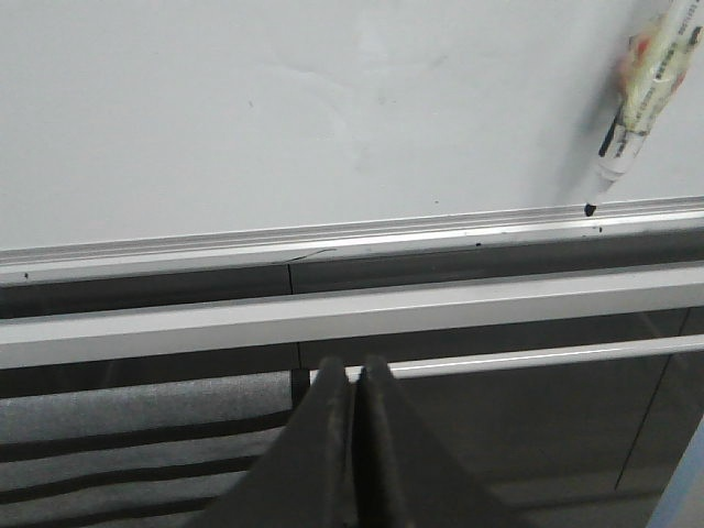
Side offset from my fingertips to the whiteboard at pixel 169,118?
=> Left: 75 millimetres.
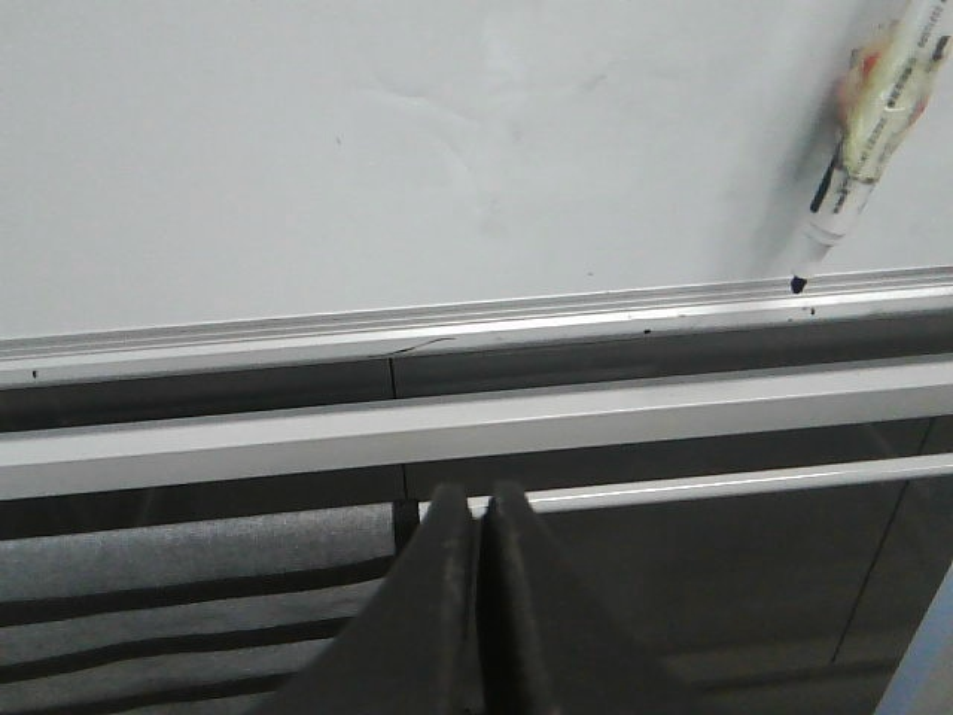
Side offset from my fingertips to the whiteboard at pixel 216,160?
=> Left: 79 millimetres.
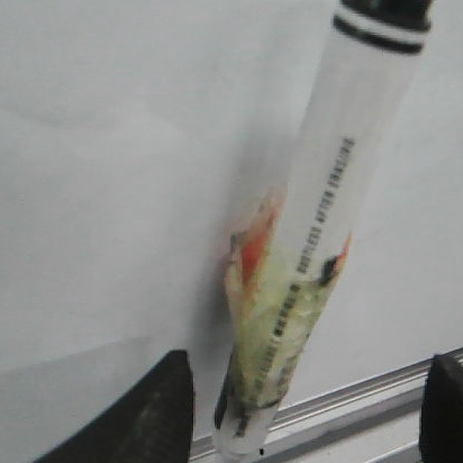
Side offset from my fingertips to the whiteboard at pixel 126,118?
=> Left: 34 millimetres.
